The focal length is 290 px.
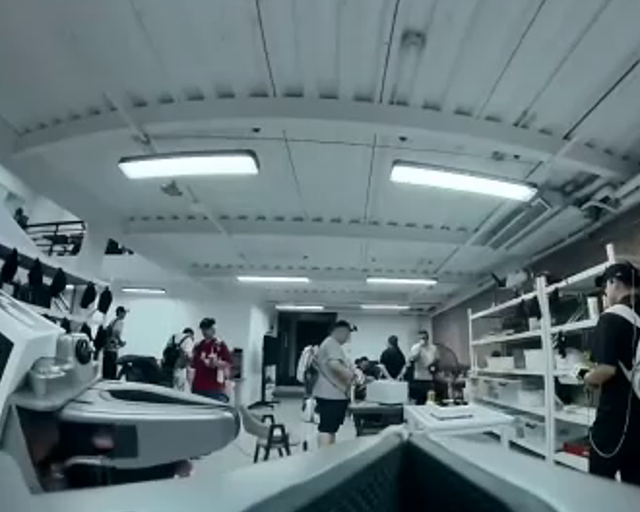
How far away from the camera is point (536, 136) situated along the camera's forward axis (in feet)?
5.859

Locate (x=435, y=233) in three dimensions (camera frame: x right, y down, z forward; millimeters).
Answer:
(1497, -322, 3649)

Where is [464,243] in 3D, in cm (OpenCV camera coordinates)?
(189.8, -20.6, 357.2)

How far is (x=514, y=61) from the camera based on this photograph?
137.3cm

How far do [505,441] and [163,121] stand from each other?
3225 millimetres

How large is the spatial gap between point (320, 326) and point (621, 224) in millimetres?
5000

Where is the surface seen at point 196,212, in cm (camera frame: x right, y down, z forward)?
(-159.0, -56.8, 386.3)

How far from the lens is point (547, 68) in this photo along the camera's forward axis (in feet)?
4.356

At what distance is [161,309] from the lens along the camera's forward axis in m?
5.612

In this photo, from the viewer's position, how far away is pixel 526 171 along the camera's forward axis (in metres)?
2.268

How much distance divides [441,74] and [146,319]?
6188mm

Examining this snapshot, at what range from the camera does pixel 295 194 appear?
330.3cm

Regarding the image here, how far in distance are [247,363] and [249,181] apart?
352.0cm

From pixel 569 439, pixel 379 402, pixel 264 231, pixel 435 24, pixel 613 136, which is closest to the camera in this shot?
pixel 435 24

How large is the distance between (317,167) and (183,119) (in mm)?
1218

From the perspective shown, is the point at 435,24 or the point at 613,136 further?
the point at 613,136

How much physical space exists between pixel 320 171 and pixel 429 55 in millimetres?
1511

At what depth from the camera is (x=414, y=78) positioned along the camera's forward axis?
1.710 m

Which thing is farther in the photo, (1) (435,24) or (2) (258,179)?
(2) (258,179)

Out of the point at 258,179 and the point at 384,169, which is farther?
the point at 258,179

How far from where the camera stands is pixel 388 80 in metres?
1.763

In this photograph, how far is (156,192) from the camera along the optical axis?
3421 mm

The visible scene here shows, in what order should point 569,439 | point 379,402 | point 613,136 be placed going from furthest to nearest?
point 379,402 > point 569,439 > point 613,136
